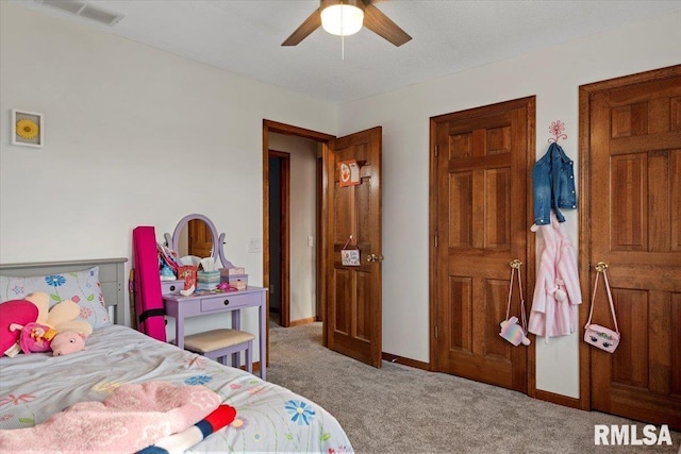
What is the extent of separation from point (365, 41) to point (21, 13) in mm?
2078

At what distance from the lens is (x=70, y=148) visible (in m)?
2.55

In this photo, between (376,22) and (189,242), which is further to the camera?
(189,242)

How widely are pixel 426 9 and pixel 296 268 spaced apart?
11.7 feet

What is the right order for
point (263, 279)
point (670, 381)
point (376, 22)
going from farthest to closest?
point (263, 279)
point (670, 381)
point (376, 22)

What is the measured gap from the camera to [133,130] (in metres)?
2.82

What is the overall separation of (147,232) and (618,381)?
3242 mm

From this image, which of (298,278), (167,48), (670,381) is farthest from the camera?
(298,278)

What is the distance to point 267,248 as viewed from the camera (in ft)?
12.0

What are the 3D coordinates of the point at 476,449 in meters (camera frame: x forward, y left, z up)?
(2.23, -0.74, -1.21)

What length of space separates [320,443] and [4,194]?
225cm

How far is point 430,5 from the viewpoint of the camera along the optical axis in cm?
235

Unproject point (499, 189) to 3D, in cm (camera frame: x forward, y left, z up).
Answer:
(313, -122, 29)

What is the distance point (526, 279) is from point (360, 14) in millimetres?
2169

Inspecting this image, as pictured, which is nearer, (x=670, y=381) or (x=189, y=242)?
(x=670, y=381)

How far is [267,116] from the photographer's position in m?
3.65

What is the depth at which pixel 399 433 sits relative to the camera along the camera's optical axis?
2396mm

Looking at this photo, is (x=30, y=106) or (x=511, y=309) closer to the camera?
(x=30, y=106)

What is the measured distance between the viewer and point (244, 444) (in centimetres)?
113

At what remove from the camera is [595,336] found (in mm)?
2650

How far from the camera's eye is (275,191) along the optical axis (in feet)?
18.6

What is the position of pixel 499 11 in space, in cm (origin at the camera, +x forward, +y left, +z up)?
(241, -94, 128)

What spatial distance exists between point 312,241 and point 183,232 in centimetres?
254
